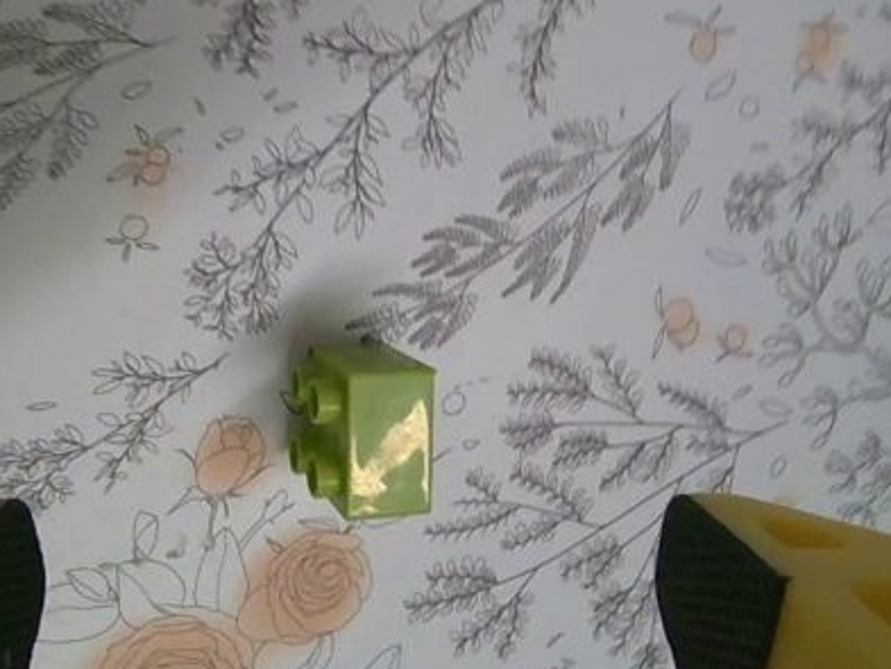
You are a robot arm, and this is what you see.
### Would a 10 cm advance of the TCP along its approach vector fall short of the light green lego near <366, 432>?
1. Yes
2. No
2. No

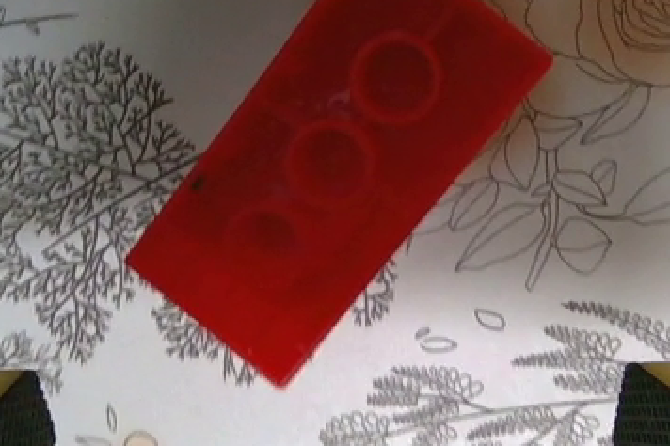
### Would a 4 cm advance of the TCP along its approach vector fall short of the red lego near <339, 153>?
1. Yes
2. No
2. No

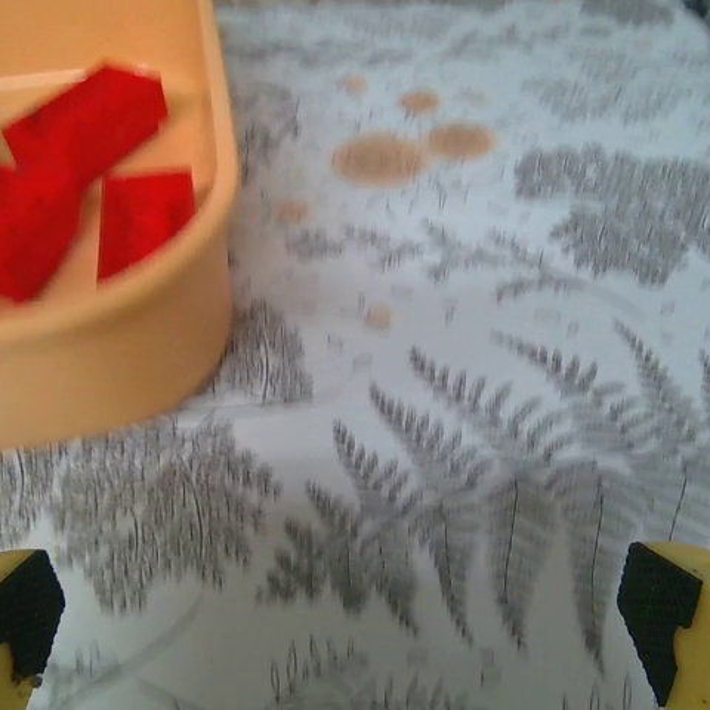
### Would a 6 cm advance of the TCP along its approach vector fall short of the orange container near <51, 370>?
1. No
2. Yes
1. No

